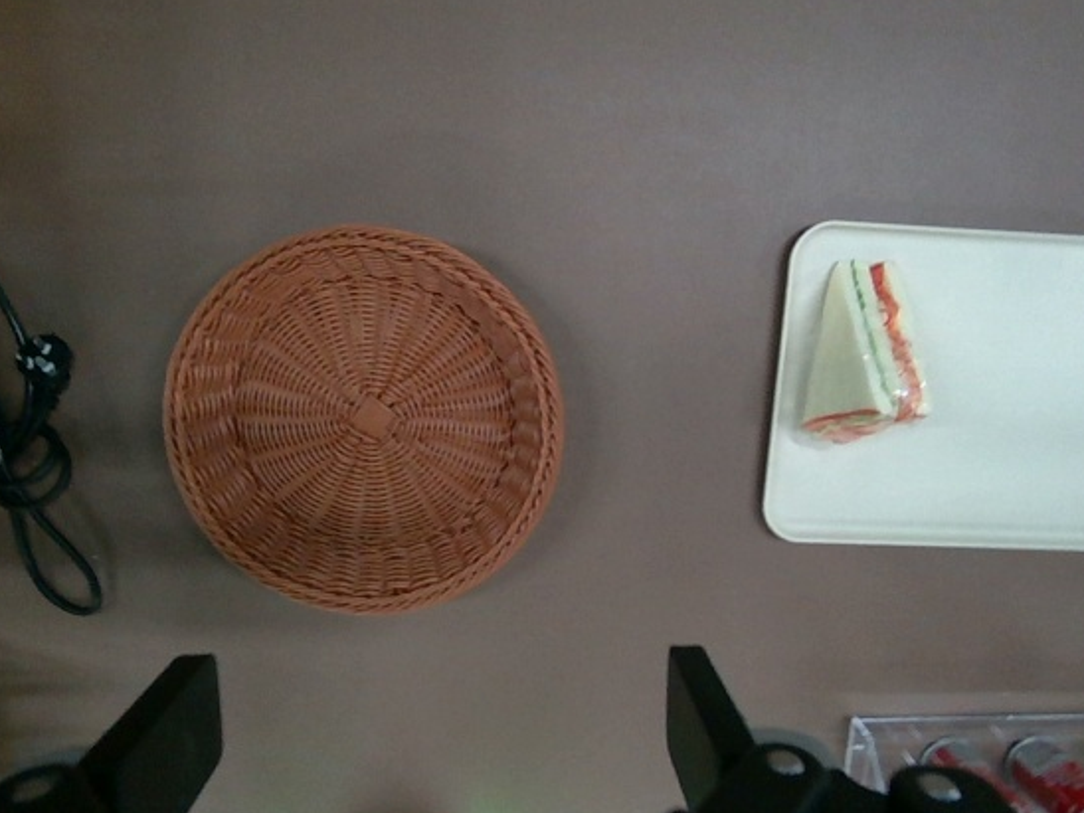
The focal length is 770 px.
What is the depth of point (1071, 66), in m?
0.595
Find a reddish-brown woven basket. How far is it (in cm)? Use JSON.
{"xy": [364, 418], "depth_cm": 61.1}
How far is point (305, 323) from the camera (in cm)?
59.1
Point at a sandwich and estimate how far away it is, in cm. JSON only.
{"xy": [865, 353], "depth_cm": 57.4}
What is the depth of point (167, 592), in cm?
64.3
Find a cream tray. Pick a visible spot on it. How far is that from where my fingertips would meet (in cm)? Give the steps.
Where the fingertips would meet: at (492, 643), depth ≈ 16.3 cm
Cream tray: at (1039, 428), depth ≈ 64.7 cm
Forward = object depth - fingertip depth = 64.7 - 16.3 = 48.4 cm
Right of the fingertips ≈ 42.7 cm
Down from the fingertips ≈ -2.7 cm
Total distance = √(forward² + right² + down²) = √(48.4² + 42.7² + (-2.7)²) = 64.6 cm
